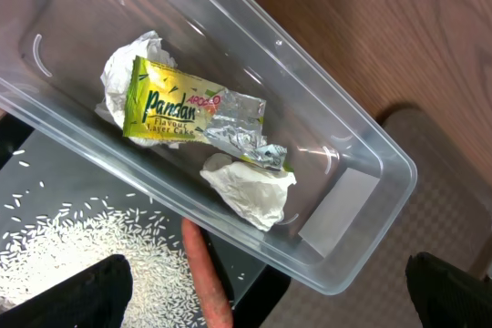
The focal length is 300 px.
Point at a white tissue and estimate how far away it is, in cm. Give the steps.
Position in the image: (251, 187)
Endpoints: (201, 173), (284, 204)
Size in the image = √((284 - 201)² + (204 - 173)²) = 89 px
True size ≈ 8.0 cm
Depth = focal length · true size / size in the image = 300 · 8.0 / 89 = 27.0 cm
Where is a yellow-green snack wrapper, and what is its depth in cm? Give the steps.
Position in the image: (172, 100)
Endpoints: (127, 95), (213, 113)
Size in the image = √((213 - 127)² + (113 - 95)²) = 88 px
True size ≈ 6.7 cm
Depth = focal length · true size / size in the image = 300 · 6.7 / 88 = 22.8 cm
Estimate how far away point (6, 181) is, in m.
0.231
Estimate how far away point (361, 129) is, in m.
0.242
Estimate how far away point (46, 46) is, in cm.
22.8
